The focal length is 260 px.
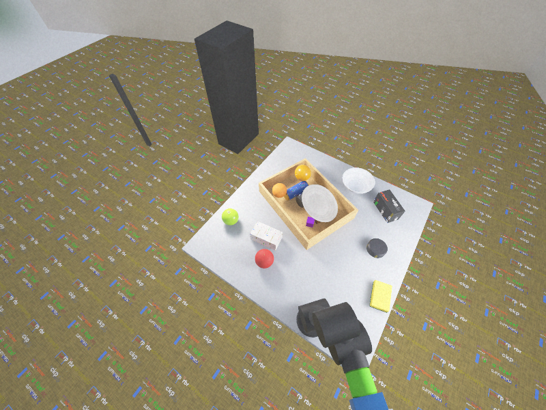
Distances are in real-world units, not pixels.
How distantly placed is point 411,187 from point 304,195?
1.70 metres

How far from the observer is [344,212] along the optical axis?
127.3 cm

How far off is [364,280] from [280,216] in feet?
1.53

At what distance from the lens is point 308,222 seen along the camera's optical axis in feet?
3.95

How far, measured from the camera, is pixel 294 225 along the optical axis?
1.15m

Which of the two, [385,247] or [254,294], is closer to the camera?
[254,294]

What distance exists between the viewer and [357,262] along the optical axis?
3.721ft

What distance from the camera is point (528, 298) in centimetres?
187.0

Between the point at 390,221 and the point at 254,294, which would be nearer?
the point at 254,294

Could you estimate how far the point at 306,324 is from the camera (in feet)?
2.81

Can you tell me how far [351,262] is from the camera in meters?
1.14

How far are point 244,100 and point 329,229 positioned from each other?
5.397 feet

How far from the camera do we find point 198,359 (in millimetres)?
1653

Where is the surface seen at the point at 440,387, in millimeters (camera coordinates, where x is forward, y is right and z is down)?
(1578, 1035, 1123)

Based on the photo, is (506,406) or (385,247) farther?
(506,406)

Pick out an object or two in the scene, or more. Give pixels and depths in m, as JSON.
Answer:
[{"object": "ball", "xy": [279, 190], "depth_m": 1.222}, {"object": "can", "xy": [377, 248], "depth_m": 1.135}, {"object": "sponge", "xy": [381, 296], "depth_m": 1.031}]

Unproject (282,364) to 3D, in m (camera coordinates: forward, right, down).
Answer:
(1.639, 0.059, 1.022)

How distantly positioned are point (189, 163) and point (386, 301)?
2.18 meters
